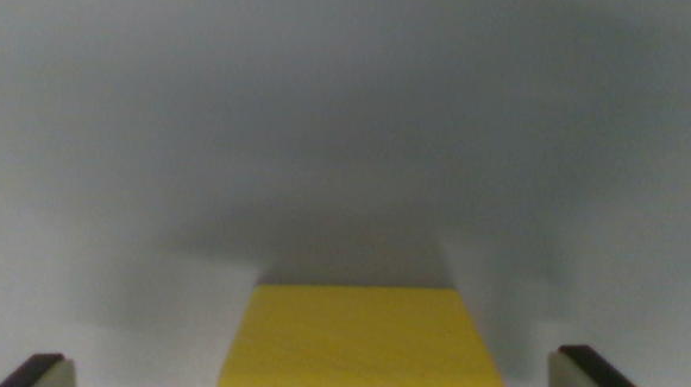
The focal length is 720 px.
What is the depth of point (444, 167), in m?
0.145
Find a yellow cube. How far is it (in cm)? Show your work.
Position in the image: (306, 336)
Edges: (237, 335), (477, 335)
Span in the image = 477 − 237 = 240 px
Real span ≈ 4.1 cm
Depth = focal length × real span / span in the image = 720 × 4.1 / 240 = 12.3 cm
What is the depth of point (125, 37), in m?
0.144
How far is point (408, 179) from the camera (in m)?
0.146
